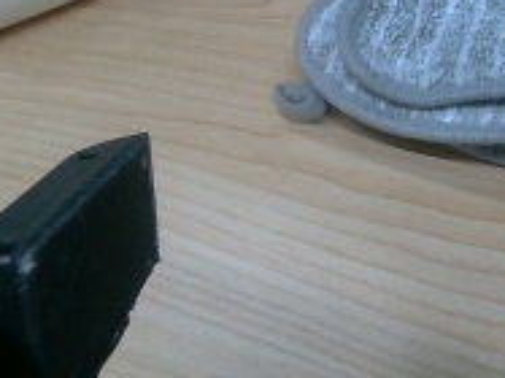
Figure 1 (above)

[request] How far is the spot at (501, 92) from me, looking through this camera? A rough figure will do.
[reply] Roughly 20 centimetres
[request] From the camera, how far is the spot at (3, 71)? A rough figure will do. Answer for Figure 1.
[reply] Roughly 30 centimetres
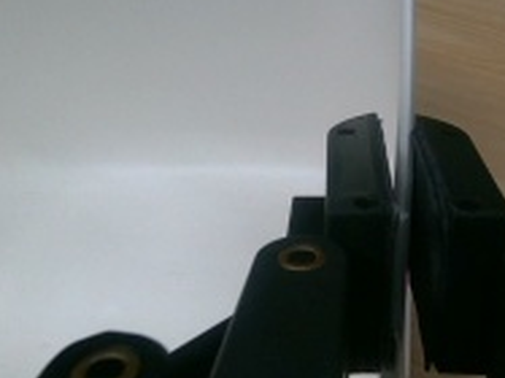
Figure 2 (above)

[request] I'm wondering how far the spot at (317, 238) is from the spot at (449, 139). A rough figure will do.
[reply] Roughly 3 centimetres
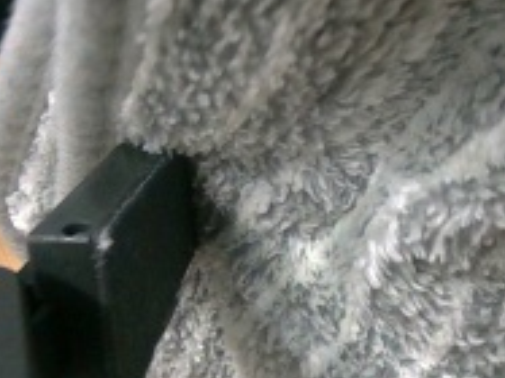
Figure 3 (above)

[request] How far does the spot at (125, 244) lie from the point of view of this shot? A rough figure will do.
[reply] Roughly 8 centimetres
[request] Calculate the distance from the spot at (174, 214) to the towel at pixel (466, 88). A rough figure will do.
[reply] Roughly 5 centimetres
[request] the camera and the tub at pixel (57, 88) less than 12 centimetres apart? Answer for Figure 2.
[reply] No
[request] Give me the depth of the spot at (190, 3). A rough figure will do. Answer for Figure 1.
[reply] Roughly 32 centimetres
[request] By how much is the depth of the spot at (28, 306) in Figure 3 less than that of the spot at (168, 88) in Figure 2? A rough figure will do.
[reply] 17 centimetres
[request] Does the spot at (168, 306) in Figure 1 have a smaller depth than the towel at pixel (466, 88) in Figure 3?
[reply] No
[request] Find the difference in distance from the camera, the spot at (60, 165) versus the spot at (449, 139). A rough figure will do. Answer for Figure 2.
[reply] Roughly 20 centimetres
